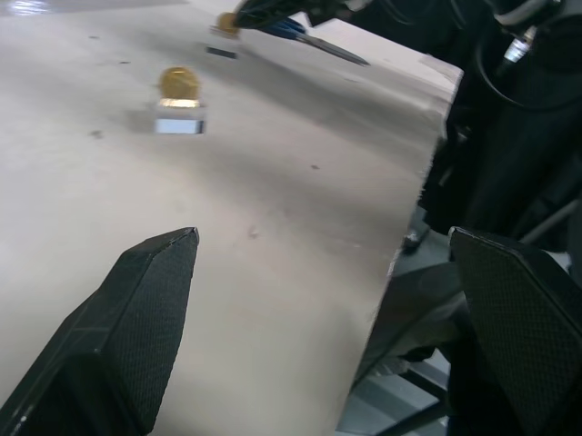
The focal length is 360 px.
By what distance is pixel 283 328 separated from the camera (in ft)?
0.470

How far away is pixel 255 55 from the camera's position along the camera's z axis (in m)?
0.380

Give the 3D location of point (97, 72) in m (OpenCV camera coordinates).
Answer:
(-0.141, -0.107, 0.263)

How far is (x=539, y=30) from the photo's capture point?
0.307 m

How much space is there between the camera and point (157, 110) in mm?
226

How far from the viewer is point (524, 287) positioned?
7.0 centimetres

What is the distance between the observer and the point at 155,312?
73 mm

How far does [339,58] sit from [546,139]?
56.7 centimetres

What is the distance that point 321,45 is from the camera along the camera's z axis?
1.560 ft

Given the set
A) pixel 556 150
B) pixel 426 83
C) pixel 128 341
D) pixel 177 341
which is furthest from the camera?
pixel 556 150

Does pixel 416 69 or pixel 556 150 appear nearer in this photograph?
pixel 416 69

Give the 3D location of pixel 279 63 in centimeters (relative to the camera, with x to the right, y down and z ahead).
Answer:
(-1.2, -16.5, 38.3)

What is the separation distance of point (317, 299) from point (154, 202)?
0.305ft

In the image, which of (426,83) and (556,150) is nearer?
(426,83)

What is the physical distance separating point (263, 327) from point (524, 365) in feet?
0.301

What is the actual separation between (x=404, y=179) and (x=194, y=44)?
0.248 metres

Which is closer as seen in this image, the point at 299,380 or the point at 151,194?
the point at 299,380

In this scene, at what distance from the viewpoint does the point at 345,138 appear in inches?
11.38

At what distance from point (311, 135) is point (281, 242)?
123 mm

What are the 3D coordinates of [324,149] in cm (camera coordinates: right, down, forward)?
(2.4, -5.1, 26.5)

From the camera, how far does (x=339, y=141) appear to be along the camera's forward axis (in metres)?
0.282

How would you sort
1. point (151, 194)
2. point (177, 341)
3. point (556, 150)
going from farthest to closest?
point (556, 150) > point (151, 194) > point (177, 341)

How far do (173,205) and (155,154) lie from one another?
45 mm
